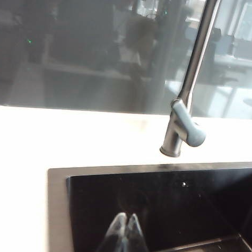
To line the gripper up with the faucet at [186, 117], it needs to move 6.7 centimeters right.
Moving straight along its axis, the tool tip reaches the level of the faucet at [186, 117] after 30.6 centimeters.
